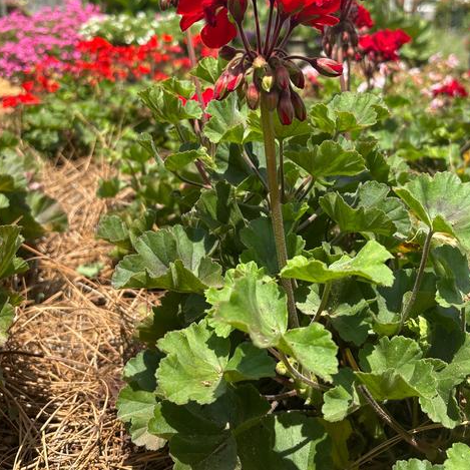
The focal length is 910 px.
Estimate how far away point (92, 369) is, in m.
0.94
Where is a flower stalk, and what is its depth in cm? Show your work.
Position in the image: (277, 204)
Edges: (263, 100), (293, 327)
Span in pixels = sqrt((293 - 263)**2 + (327 - 100)**2) = 229 px
Physical span ~ 17.2 cm
Depth = focal length * physical span / span in pixels = 910 * 17.2 / 229 = 68.3 cm
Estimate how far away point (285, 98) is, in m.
0.65
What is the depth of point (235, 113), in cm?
83.2
